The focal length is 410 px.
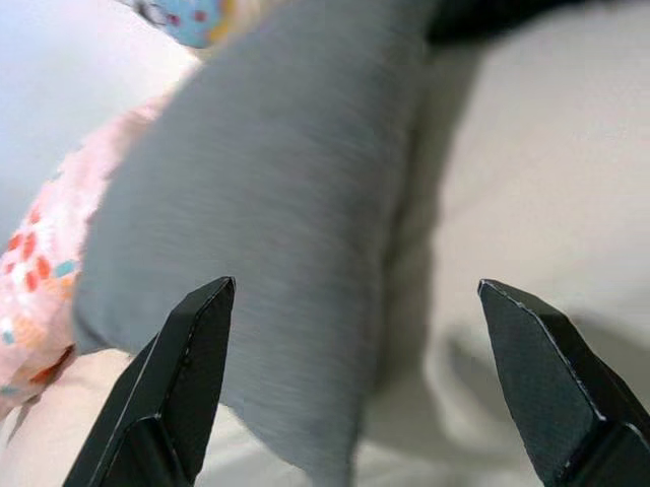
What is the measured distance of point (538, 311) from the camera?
0.291 feet

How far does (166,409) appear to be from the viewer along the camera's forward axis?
0.068 meters

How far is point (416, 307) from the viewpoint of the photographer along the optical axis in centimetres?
18.9

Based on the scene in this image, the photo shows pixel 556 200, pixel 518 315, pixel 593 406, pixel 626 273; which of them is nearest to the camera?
pixel 593 406

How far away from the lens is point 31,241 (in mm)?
549

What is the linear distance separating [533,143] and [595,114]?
0.082 feet

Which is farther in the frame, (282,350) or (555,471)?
(282,350)

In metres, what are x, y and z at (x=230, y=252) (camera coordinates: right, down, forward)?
(-0.039, 0.005, 0.167)

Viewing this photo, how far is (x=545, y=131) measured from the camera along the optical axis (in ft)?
0.600

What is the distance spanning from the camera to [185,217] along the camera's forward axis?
190 millimetres

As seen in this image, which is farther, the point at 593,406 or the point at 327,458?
the point at 327,458

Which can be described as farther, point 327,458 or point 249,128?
point 249,128

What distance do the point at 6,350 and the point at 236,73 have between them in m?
0.617

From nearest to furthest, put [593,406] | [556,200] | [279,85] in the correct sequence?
[593,406]
[556,200]
[279,85]

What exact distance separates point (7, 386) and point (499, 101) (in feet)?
2.537

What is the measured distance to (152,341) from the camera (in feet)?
0.261

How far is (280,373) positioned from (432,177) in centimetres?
12.6

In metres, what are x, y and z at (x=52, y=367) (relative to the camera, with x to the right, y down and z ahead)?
(-0.435, 0.203, 0.651)

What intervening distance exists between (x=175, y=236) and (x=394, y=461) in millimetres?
152

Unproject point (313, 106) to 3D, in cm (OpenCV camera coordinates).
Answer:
(-0.6, -6.1, 18.6)

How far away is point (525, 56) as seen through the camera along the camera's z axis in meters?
0.209

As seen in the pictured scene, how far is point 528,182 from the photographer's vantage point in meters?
0.178

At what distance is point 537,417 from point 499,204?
0.117 meters
